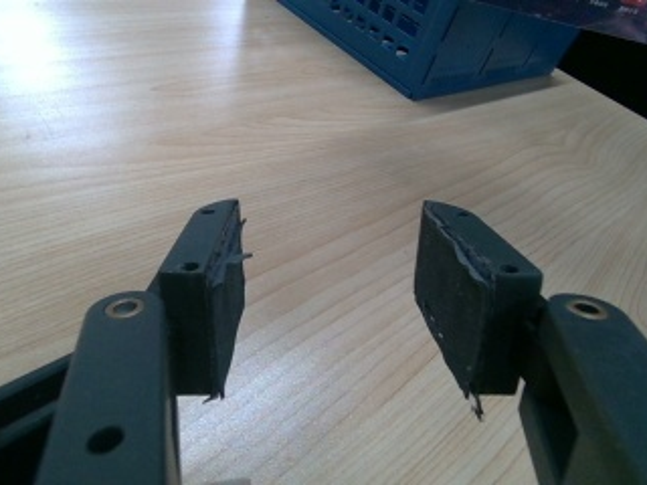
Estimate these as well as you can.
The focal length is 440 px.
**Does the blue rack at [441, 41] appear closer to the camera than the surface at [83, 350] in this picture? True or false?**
false

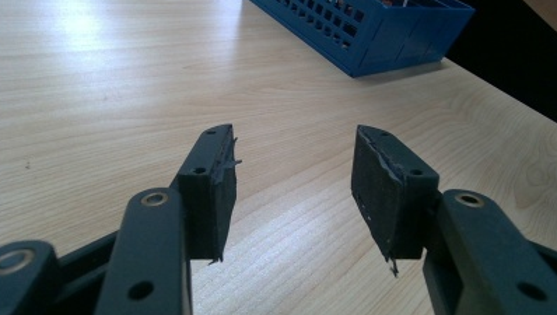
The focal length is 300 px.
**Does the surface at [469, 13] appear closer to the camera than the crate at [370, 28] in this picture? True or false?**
false

